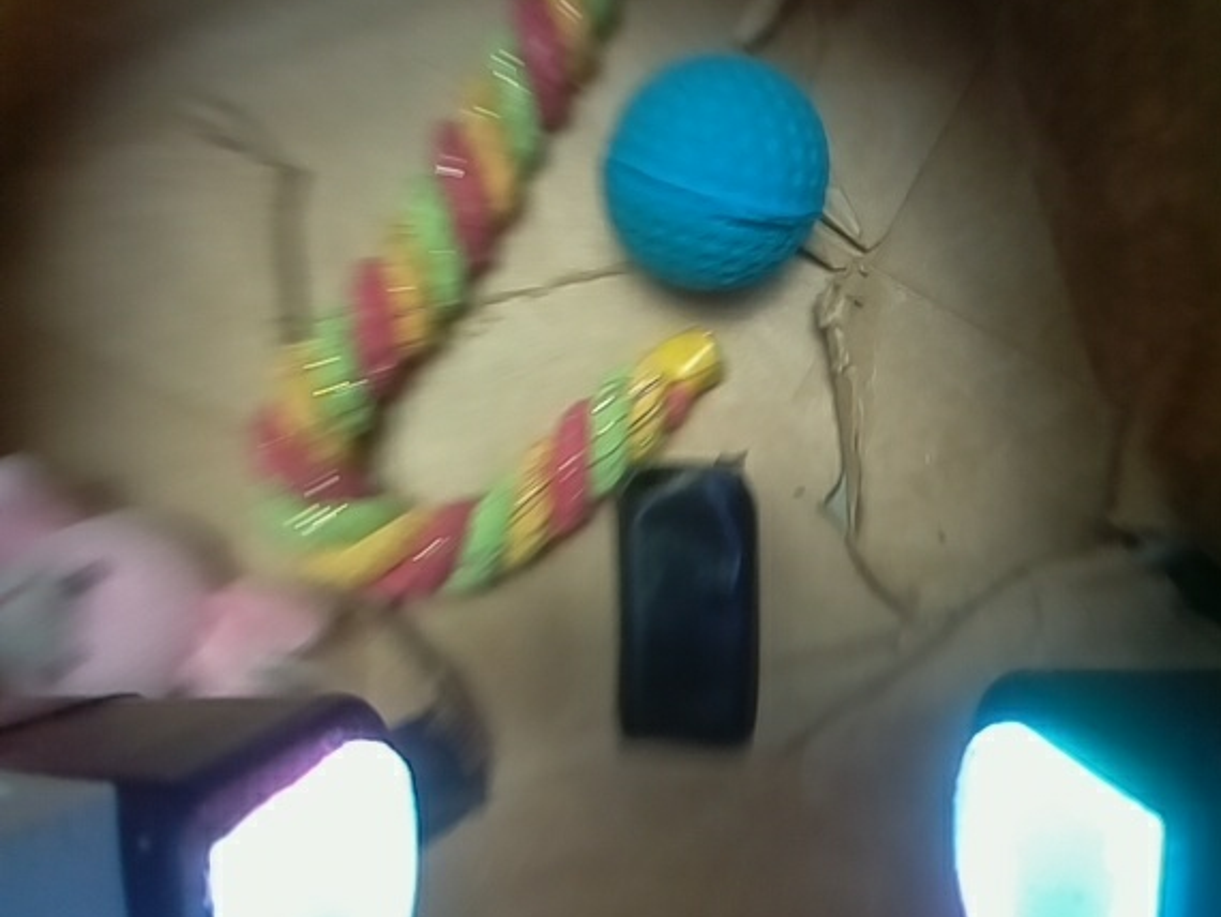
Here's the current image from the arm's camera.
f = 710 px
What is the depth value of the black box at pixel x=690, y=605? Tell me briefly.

Approximately 11.4 centimeters.

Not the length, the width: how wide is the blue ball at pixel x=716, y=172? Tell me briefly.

Best guess: 3.9 centimeters.

